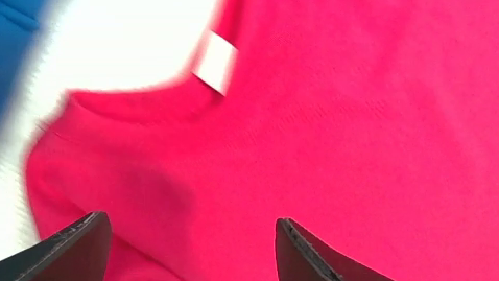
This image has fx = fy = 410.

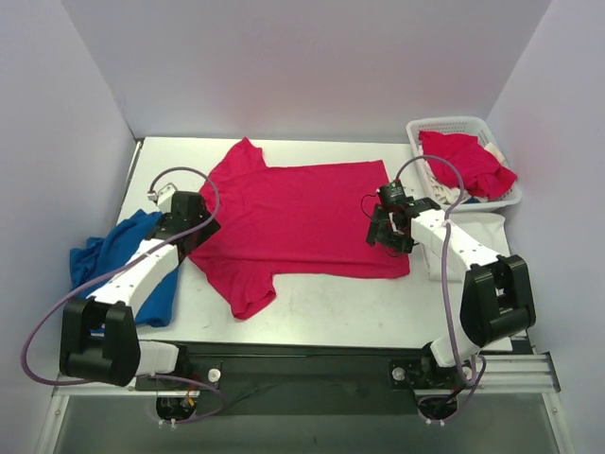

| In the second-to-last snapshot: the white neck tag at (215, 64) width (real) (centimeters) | 2.0 |
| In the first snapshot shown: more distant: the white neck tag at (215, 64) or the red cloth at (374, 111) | red cloth |
